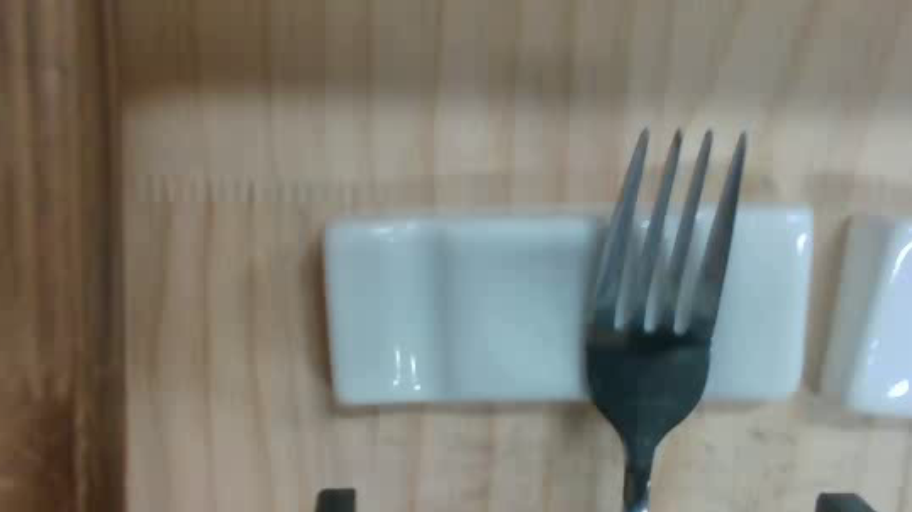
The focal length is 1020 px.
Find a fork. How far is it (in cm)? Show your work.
Pixel: (646, 367)
Endpoints: (590, 391), (692, 409)
Apparent size = sqrt((692 - 590)**2 + (409 - 391)**2) = 104 px
Real size ~ 2.3 cm
Depth = focal length * real size / apparent size = 1020 * 2.3 / 104 = 22.6 cm
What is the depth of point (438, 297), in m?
0.235
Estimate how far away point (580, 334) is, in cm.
23.5
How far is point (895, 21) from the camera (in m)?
0.236
